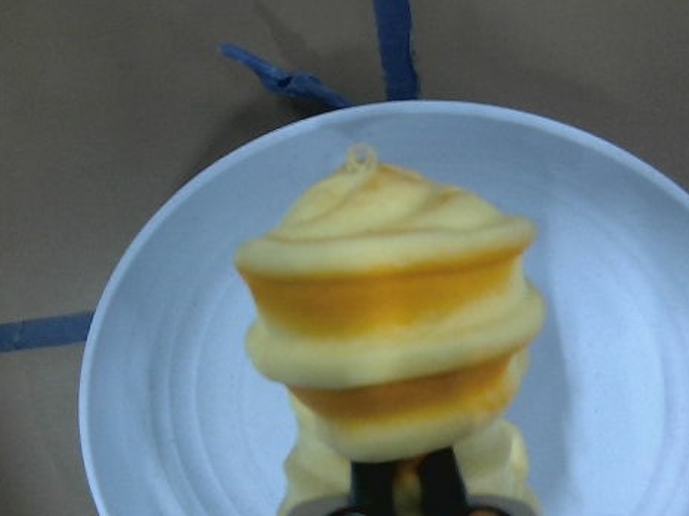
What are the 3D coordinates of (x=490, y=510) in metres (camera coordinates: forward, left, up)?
(0.118, -0.024, -0.042)

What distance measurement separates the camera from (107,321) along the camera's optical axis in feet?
0.637

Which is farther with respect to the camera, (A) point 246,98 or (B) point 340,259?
(A) point 246,98

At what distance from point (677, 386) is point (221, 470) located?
0.146 m

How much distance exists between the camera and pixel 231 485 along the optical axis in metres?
0.234

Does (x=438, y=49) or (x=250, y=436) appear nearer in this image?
(x=438, y=49)

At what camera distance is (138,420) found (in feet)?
0.710

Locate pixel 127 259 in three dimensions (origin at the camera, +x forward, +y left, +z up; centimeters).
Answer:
(18.6, 5.8, 0.0)

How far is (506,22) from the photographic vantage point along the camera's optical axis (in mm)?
184

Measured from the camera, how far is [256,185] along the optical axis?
18.5cm

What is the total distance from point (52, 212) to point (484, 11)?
0.145 metres

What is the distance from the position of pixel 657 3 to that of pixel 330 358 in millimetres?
129

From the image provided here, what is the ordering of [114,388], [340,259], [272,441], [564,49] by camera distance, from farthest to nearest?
[272,441]
[114,388]
[564,49]
[340,259]

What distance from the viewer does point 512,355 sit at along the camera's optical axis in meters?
0.148

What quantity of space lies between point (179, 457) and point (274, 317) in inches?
4.18

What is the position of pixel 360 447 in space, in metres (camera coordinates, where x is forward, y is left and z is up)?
(0.139, -0.003, -0.038)

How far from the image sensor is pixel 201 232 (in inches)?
7.56

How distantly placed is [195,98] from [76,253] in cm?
6.5

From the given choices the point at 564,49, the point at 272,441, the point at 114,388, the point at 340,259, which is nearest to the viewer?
the point at 340,259

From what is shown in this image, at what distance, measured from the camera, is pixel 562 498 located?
22.5 centimetres

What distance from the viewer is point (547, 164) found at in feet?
0.594

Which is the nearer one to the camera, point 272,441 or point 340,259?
point 340,259

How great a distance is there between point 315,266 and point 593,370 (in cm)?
11.4
